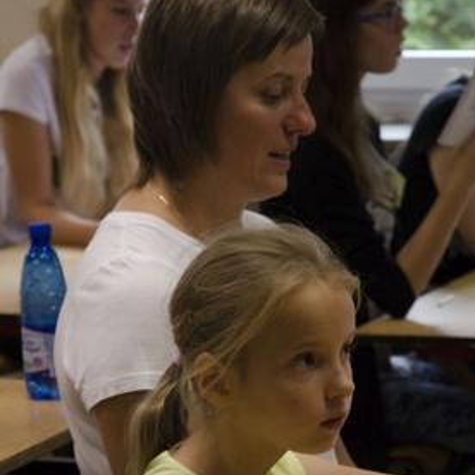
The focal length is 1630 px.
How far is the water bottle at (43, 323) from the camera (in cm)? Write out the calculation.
Opposite edges: (43, 222), (43, 400)
Physical size ≈ 33.3 cm
Size in pixels = 400 - 222 = 178 px
Depth = focal length · physical size / size in pixels = 1630 · 33.3 / 178 = 304.9 cm
